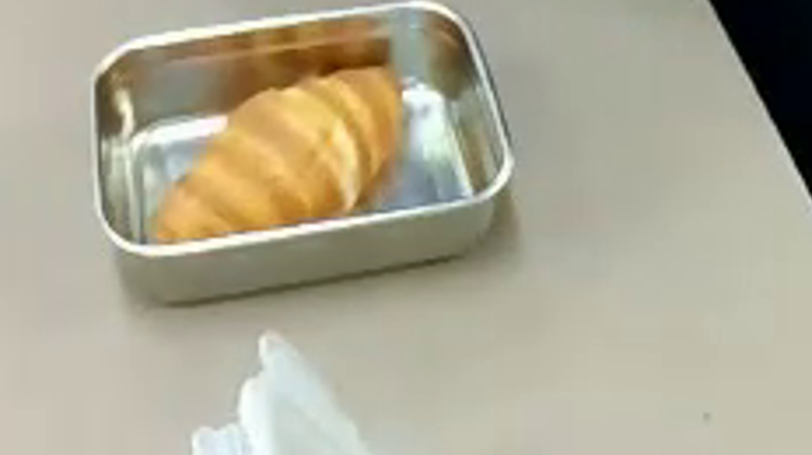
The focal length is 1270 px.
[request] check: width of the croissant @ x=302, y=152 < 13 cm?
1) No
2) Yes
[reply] 2
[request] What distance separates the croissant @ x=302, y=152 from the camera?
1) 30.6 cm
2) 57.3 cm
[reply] 2
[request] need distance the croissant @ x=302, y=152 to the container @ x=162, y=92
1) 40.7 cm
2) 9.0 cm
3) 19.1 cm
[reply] 2
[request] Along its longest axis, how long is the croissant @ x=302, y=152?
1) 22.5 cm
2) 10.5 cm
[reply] 2
